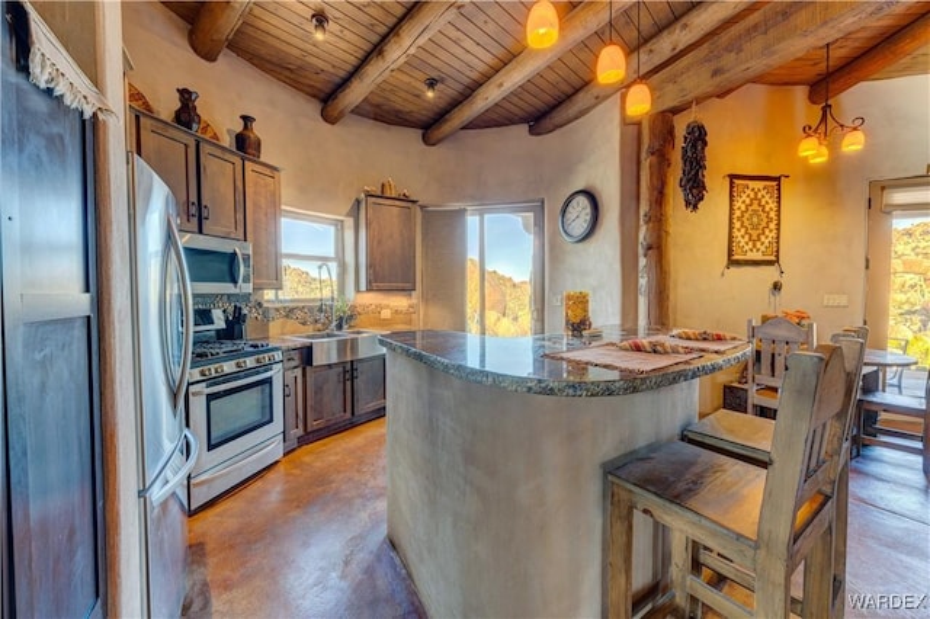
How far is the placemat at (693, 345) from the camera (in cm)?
166.9
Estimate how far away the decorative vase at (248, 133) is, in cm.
324.2
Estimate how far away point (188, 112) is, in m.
2.75
